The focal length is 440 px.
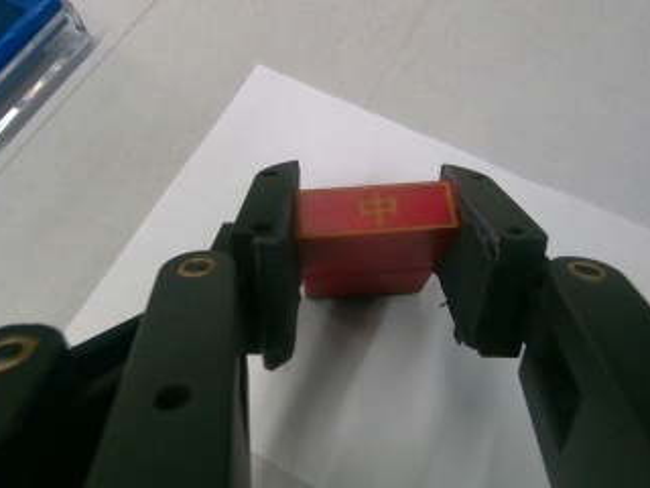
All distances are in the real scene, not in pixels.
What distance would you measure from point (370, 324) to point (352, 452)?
0.032 m

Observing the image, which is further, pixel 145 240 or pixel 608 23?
pixel 608 23

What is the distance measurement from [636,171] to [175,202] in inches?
5.68

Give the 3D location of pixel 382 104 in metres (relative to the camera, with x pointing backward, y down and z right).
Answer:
(-0.147, -0.046, 0.019)

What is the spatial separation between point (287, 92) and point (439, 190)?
74 millimetres

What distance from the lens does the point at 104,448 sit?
1.88 inches

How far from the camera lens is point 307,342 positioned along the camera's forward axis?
11.9cm

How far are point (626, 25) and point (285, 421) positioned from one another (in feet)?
0.590

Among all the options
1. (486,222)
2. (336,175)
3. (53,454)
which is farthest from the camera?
(336,175)

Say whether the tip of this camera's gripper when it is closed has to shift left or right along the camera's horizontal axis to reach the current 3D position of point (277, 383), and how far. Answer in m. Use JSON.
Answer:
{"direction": "left", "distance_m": 0.021}

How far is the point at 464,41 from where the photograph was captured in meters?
0.156

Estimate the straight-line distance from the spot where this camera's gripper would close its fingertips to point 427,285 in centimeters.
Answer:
3.1

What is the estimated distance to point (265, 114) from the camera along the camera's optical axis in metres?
0.146

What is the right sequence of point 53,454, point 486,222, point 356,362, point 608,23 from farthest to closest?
point 608,23, point 356,362, point 486,222, point 53,454

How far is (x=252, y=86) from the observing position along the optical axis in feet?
0.495

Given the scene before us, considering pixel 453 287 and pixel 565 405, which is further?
pixel 453 287

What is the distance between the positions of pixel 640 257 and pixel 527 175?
0.130 ft

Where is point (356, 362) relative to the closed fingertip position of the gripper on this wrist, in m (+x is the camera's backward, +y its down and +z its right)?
(-0.009, 0.036, 0.000)

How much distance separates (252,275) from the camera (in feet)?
0.271

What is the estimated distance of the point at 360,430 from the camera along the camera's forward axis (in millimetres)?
111

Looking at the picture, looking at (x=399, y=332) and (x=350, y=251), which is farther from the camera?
(x=399, y=332)

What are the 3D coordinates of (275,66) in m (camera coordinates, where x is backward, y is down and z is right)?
(-0.154, -0.062, -0.017)

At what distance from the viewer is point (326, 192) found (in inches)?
3.90

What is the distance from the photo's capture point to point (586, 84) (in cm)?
14.8

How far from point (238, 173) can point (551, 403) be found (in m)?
0.104

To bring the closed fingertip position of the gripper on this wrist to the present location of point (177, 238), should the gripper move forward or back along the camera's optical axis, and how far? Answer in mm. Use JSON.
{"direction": "forward", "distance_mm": 24}

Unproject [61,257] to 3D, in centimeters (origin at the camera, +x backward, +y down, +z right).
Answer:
(-13.0, 0.4, -7.7)
